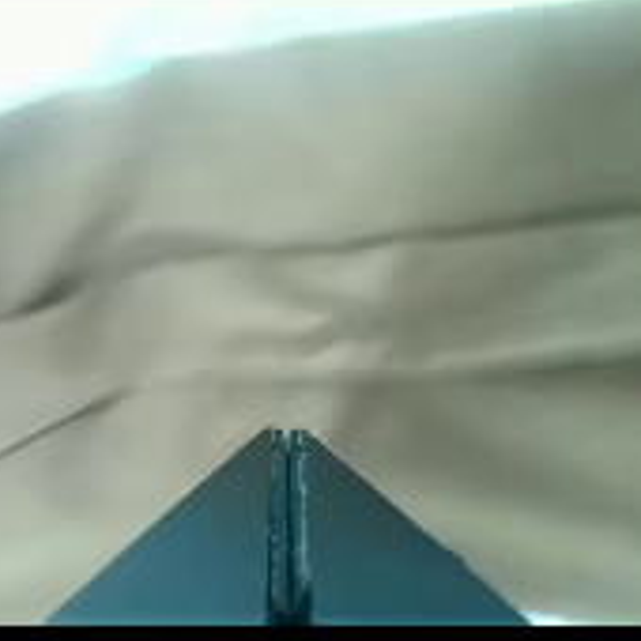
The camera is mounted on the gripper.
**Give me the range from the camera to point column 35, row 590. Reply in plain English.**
The camera is 28.0 centimeters from point column 35, row 590.

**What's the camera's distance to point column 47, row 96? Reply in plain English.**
Roughly 25.9 centimeters.

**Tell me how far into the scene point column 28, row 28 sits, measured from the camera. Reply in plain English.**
25.1 centimeters from the camera.

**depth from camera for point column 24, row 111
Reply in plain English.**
It's about 25.7 centimeters away.

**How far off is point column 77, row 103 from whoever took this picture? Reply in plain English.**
I'd say 26.4 centimeters.

